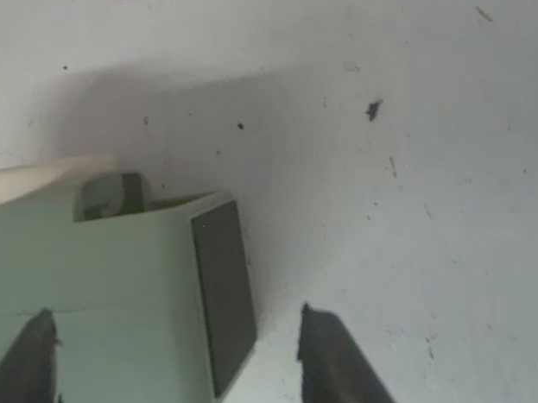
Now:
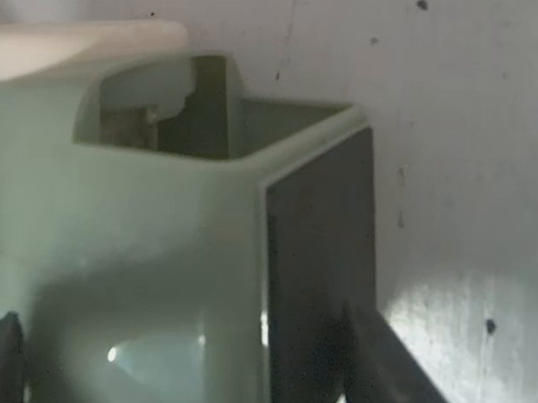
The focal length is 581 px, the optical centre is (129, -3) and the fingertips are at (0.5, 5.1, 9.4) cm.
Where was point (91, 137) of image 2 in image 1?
[82, 219]
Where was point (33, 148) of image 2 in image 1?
[42, 235]
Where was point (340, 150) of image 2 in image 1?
[223, 209]
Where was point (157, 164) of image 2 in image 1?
[130, 219]
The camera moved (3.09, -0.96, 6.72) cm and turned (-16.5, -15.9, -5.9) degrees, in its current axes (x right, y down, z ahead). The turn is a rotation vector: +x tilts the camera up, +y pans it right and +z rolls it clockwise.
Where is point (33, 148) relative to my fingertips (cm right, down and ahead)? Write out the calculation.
In image 1: (42, 235)
Lens distortion: small
Corrected for the turn = (42, 235) rotated by (16.5, 15.9, 5.9) degrees = (192, 53)
Parallax in x = 192 − 33 = 159 px
Pixels from centre = 192 − 129 = 63 px
Depth = (focal length × move right − pixels from centre × move ahead) ÷ parallax = (581 × 3.09 − 63 × 6.72) ÷ 159 = (1795.29 − 423.36) ÷ 159 = 1371.93 ÷ 159 = 8.6 cm
Right of the camera ≈ -1.4 cm
Down from the camera ≈ 2.1 cm
Offset = (right, down, depth) − fingertips = (-1.4, 2.1, 8.6) − (0.5, 5.1, 9.4) = (-1.9, -3.0, -0.8) cm
Between the fingers? no
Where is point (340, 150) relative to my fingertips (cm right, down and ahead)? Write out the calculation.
In image 1: (223, 209)
Lens distortion: small, but non-square pixels can throw off triangulation
Depth ≈ 9.7 cm
Right of the camera ≈ 3.5 cm
Down from the camera ≈ 2.4 cm
Offset = (right, down, depth) − fingertips = (3.5, 2.4, 9.7) − (0.5, 5.1, 9.4) = (3.0, -2.7, 0.3) cm
Between the fingers? no
